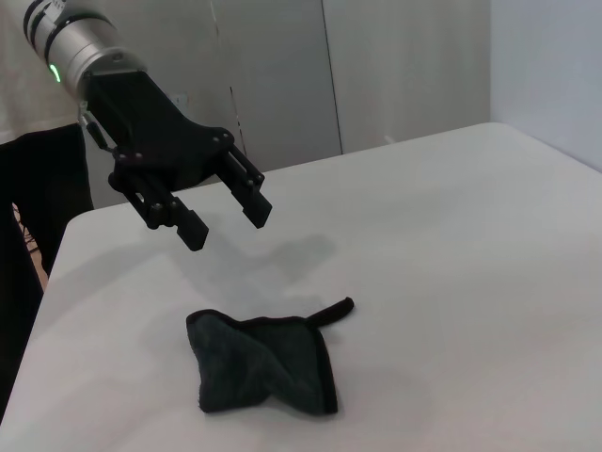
Input: Give me the range from the camera to pixel (180, 436). (in inches) No need to be exact. Number only.
Output: 15
Input: Give me the range from the camera to pixel (353, 355). (in inches) No need to be exact. Number only.
Output: 17
Input: Give me the range from the camera to pixel (276, 379). (in inches) No need to be exact. Number only.
Output: 15
Input: Give me the range from the camera to pixel (585, 330). (in inches) No need to be exact. Number only.
Output: 16
Input: Give me the range from the camera to pixel (188, 379). (in inches) No need to be exact. Number only.
Output: 17
Input: Give me the range from the camera to pixel (470, 239). (in inches) No need to be exact. Number only.
Output: 21
